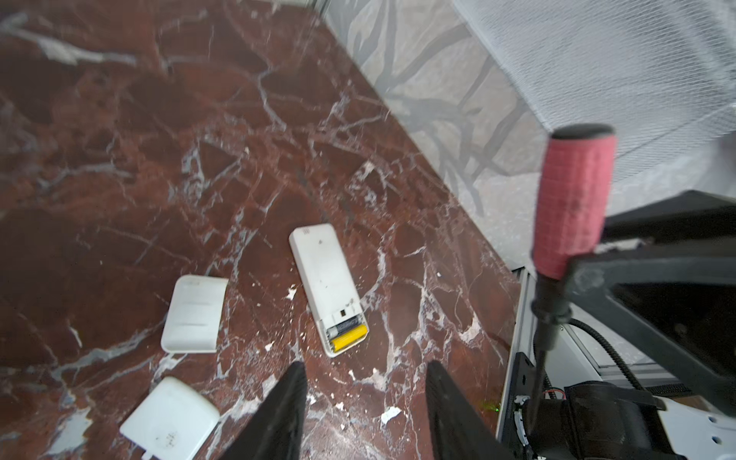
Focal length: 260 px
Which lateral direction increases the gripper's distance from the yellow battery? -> Right
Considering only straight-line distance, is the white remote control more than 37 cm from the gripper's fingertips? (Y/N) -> N
